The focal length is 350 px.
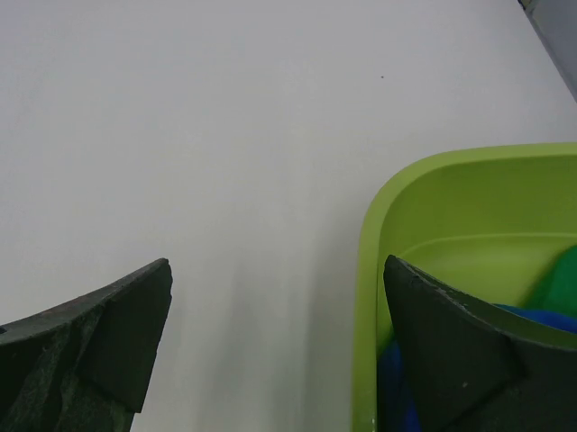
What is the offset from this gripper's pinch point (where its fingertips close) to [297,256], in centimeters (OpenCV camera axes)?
(1.0, 0.5, 8.5)

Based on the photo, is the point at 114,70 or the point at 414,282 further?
the point at 114,70

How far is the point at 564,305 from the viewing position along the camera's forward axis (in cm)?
19.5

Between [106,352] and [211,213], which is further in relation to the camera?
[211,213]

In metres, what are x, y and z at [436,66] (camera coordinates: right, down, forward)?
(0.141, -0.146, 0.333)

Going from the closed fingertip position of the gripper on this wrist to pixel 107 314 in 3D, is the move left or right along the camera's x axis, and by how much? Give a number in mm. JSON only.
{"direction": "left", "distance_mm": 44}

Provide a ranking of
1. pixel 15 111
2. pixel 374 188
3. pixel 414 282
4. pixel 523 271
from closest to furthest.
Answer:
pixel 414 282 < pixel 523 271 < pixel 374 188 < pixel 15 111

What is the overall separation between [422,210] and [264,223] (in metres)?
0.11

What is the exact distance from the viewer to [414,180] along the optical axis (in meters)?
0.17

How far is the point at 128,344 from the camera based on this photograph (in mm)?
105

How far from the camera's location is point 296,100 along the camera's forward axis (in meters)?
0.31

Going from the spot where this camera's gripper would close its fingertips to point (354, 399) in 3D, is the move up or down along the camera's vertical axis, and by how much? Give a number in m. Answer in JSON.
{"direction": "down", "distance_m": 0.039}

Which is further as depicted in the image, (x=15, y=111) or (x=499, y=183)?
(x=15, y=111)

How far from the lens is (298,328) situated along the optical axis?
0.21 m

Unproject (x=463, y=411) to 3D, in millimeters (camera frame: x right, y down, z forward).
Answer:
(43, 47, 86)

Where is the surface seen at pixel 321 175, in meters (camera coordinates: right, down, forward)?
(0.025, -0.033, 0.269)

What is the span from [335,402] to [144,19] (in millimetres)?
420

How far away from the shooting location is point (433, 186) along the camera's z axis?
178 mm

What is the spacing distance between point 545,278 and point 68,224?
0.32m

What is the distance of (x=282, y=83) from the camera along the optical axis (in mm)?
324

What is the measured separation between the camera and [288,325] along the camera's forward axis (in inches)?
8.31

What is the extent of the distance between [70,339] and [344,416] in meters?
0.16

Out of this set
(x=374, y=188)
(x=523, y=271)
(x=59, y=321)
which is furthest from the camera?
(x=374, y=188)

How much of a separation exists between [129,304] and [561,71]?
40.9cm

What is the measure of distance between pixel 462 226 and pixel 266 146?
0.16 metres

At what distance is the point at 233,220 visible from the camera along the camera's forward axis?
249 millimetres

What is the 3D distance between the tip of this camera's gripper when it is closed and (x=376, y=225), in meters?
0.04
